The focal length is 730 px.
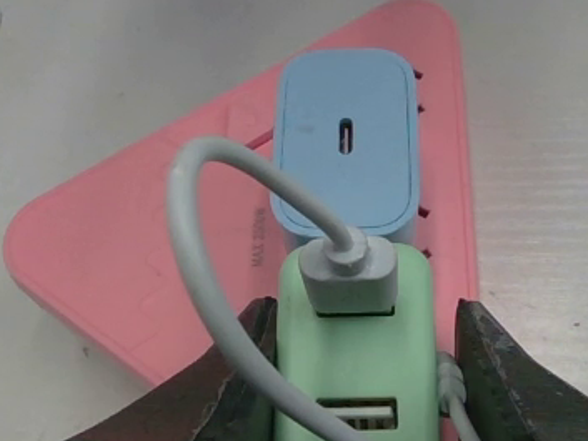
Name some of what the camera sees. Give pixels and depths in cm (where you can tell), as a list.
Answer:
- cable [199, 260]
- blue plug [343, 140]: 14.7 cm
- green plug [357, 390]: 11.8 cm

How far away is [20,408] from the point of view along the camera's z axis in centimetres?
22.6

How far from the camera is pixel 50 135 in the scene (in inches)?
11.53

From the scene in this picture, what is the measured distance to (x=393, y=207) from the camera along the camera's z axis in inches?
5.24

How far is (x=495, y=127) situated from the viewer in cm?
22.8

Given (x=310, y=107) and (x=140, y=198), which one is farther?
(x=140, y=198)

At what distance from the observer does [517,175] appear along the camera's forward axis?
215mm

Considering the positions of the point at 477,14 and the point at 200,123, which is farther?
the point at 477,14

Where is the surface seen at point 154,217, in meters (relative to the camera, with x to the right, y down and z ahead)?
(-0.036, -0.001, 0.196)

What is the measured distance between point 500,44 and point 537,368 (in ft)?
0.57

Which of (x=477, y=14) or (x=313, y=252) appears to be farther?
(x=477, y=14)

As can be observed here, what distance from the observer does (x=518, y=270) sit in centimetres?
19.7

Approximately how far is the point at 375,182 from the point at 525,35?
139 millimetres

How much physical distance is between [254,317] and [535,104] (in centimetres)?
14.1

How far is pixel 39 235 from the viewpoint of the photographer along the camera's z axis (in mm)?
201

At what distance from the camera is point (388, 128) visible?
142 millimetres

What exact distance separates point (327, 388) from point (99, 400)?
0.394 feet

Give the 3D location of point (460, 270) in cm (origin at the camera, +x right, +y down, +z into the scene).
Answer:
(3.9, 1.2, 16.6)
